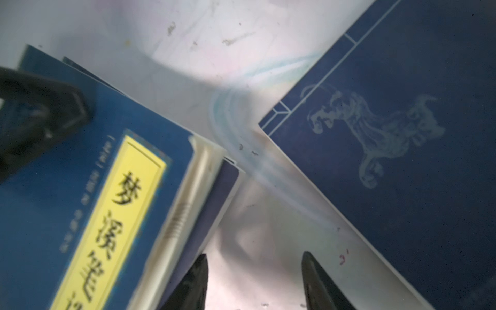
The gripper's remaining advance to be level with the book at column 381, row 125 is 3 cm.
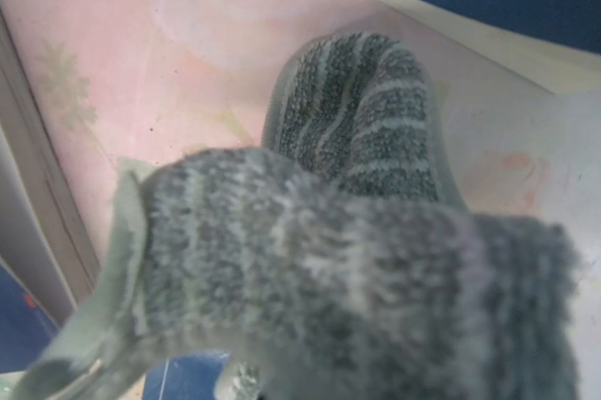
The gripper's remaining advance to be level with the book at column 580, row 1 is 4 cm.
